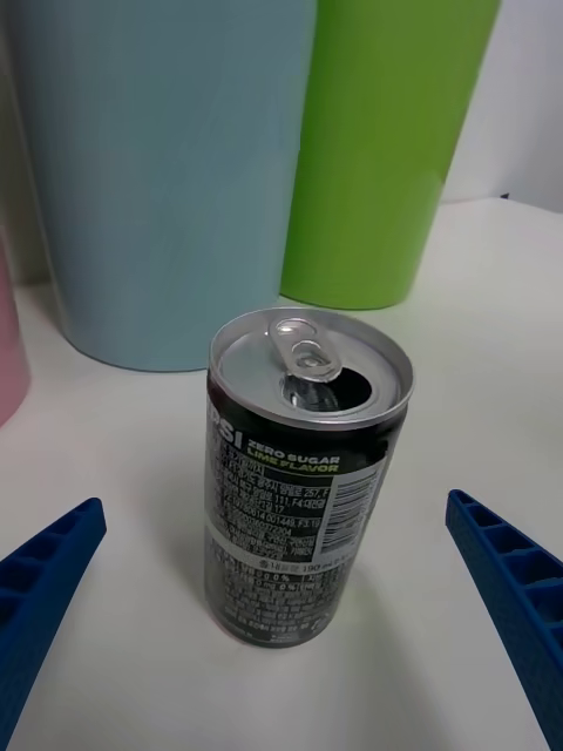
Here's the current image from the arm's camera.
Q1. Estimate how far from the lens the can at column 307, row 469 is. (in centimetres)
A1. 10.5 cm

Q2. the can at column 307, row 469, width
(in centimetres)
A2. 4.8 cm

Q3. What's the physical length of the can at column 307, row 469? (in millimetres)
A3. 111 mm

